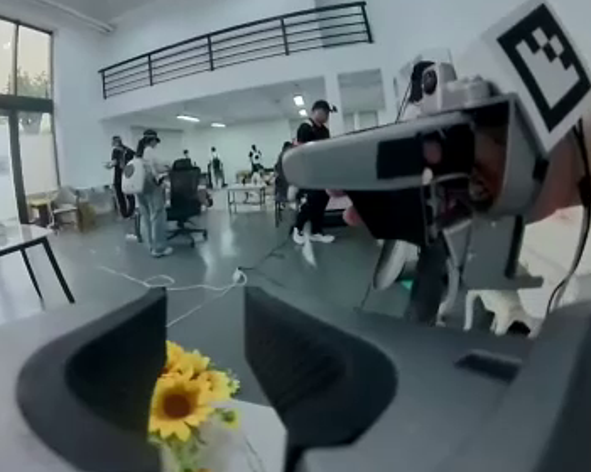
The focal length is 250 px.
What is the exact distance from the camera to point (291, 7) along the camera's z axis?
331.9 centimetres

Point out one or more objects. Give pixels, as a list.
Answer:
- sunflowers (183,403)

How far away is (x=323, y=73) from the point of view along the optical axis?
12.162ft

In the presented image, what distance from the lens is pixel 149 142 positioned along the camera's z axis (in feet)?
7.665

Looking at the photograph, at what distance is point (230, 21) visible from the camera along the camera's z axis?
3.349 meters

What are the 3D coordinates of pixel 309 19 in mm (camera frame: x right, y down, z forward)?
(498, -3555, 3413)

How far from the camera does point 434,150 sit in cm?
12.1

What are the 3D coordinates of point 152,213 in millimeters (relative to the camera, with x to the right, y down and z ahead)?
(-1575, -199, 2558)

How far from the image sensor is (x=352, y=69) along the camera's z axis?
3.694 metres

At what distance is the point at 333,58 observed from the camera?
3625 millimetres

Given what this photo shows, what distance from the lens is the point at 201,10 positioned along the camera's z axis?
3.252 m
